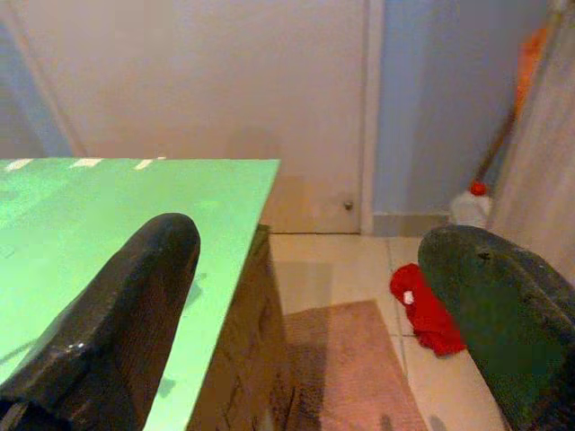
Q: Which is farther out, the point at (39, 46) or the point at (383, 396)?
A: the point at (39, 46)
Q: The point at (115, 232) is how far from the camera?
A: 19 in
Q: How far does the point at (172, 242) lie from the point of view of this shot?
A: 3 in
Q: Can you see whether the point at (570, 293) or the point at (189, 277) is farther from the camera?
A: the point at (189, 277)
Q: distance from the point at (115, 232) to the point at (383, 396)?
A: 27 in
Q: Depth to the point at (159, 346), please.
A: 3 in
